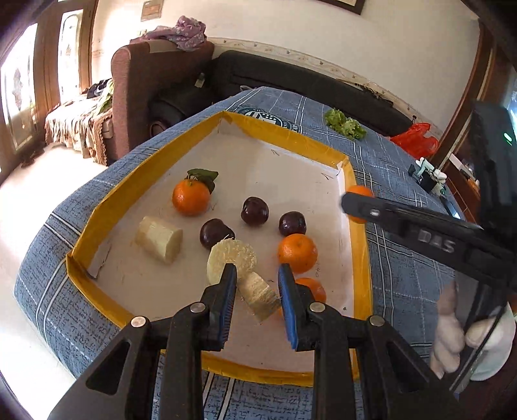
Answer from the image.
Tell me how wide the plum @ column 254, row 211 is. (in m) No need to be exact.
0.03 m
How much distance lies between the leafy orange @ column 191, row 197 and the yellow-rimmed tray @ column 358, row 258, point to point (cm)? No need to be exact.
17 cm
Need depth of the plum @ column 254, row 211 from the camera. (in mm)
188 mm
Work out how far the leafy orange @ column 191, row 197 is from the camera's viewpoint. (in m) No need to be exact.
0.17 m
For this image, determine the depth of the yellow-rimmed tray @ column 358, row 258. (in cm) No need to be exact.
17 cm
